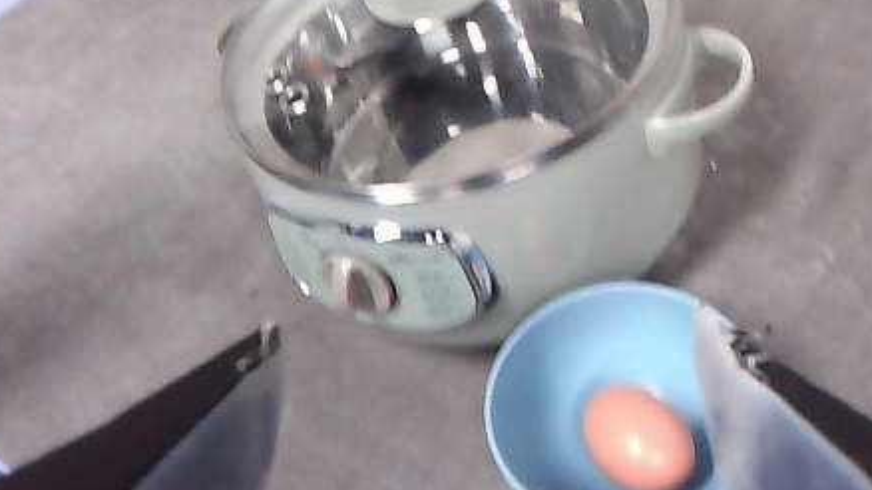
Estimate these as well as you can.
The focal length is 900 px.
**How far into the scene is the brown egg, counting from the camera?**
By my estimate, the brown egg is 0.39 meters from the camera.

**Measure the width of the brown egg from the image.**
Edge to edge, the brown egg spans 0.05 meters.

